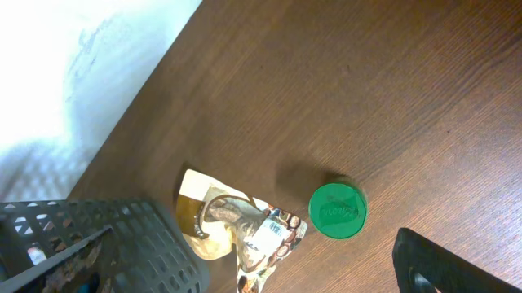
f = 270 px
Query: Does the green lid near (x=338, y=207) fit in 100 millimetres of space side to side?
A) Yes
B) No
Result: A) Yes
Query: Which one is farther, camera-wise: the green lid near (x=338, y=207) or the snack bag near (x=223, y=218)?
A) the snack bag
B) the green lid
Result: A) the snack bag
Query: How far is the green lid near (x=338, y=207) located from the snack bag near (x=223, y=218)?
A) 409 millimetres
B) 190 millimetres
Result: B) 190 millimetres
